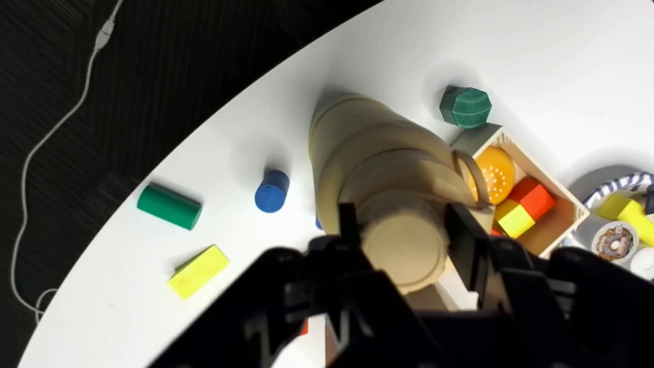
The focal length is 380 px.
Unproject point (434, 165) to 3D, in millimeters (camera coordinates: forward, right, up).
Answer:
(182, 51, 9)

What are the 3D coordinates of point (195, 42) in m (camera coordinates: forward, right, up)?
(1.113, -0.384, 0.416)

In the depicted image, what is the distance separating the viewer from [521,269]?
0.362 feet

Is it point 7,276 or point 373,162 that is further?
point 7,276

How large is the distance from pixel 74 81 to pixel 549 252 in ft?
4.198

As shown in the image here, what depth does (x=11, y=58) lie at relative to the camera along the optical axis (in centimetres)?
110.2

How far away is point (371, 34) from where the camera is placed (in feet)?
1.275

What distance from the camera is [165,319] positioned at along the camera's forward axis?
1.532 ft

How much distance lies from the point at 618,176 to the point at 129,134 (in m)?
1.215

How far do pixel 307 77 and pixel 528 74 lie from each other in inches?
9.25

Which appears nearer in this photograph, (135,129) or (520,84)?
(520,84)

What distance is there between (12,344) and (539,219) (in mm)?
1728

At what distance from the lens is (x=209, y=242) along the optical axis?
44.2cm

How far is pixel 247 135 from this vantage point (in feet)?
1.349

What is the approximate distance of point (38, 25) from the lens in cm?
108.1

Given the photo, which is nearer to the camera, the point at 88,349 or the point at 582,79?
the point at 582,79

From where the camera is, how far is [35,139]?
1.169 meters

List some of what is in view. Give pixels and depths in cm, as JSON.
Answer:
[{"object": "bottle", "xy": [353, 132], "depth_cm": 23.3}, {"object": "blue block", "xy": [271, 193], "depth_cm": 36.8}, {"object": "green cylinder", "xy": [169, 206], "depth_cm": 40.5}, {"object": "yellow block", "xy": [199, 272], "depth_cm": 43.6}, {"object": "dark green block", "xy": [465, 106], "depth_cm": 36.9}]
